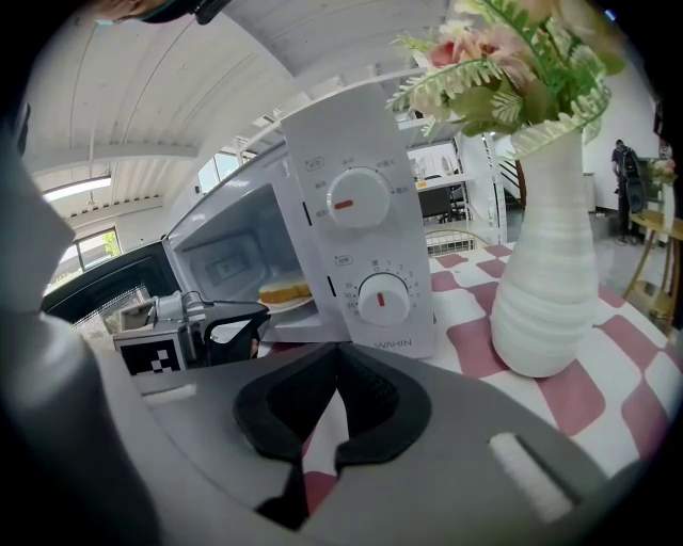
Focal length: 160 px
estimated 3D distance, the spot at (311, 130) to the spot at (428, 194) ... 189.5 cm
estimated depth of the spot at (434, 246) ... 87.6 cm
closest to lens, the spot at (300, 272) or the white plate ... the white plate
